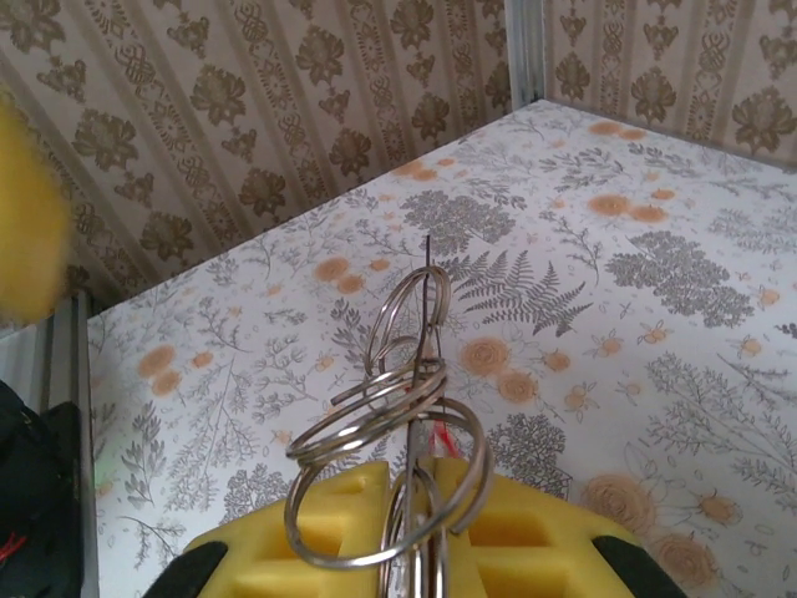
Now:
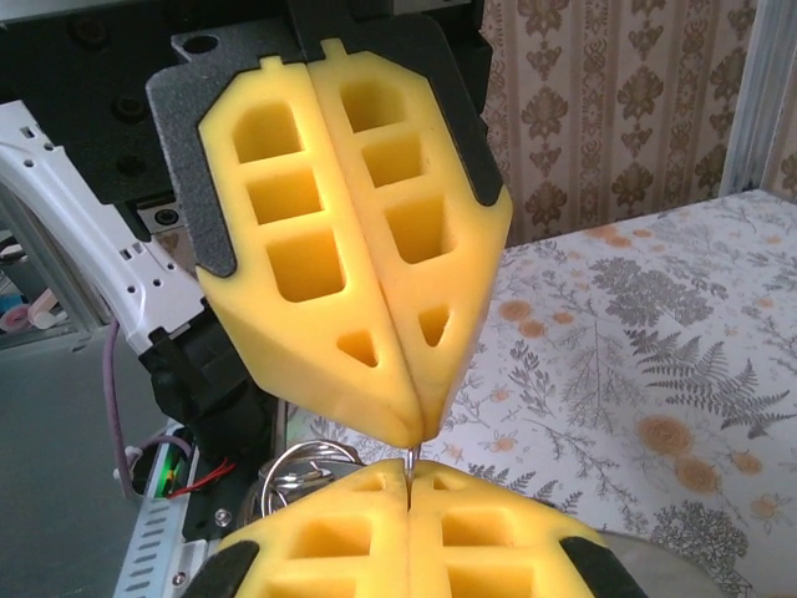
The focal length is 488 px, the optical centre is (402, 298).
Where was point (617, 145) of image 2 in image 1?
[404, 77]
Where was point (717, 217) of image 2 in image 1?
[510, 132]
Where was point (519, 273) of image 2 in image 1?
[333, 229]
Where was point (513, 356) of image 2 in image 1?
[334, 318]
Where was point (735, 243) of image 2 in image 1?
[527, 154]
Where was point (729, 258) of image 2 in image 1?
[524, 169]
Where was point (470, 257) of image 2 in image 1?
moved
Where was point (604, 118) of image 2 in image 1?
[384, 52]
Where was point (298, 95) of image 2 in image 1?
out of view
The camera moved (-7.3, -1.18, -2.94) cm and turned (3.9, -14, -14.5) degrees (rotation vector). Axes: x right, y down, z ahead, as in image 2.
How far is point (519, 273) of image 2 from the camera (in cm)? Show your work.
Same point in image 1: (333, 229)
Lens distortion: small
Without the rotation = (333, 229) rotated by (-3.9, 14, 14.5) degrees = (467, 263)
Disparity in x = 467 − 519 = -52 px
Pixels from centre = 467 − 402 = 65 px
Depth = (focal length × move right − pixels from centre × move ahead) / disparity = (488 × (-7.3) − 65 × (-2.94)) / (-52) = (-3562.4 − (-191.1)) / (-52) = -3371.3 / (-52) = 64.8 cm
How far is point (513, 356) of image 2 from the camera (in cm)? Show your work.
Same point in image 1: (334, 318)
Lens distortion: small
Without the rotation = (334, 318) rotated by (-3.9, 14, 14.5) degrees = (446, 348)
Disparity in x = 446 − 513 = -67 px
Pixels from centre = 446 − 402 = 44 px
Depth = (focal length × move right − pixels from centre × move ahead) / disparity = (488 × (-7.3) − 44 × (-2.94)) / (-67) = (-3562.4 − (-129.36)) / (-67) = -3433.04 / (-67) = 51.2 cm
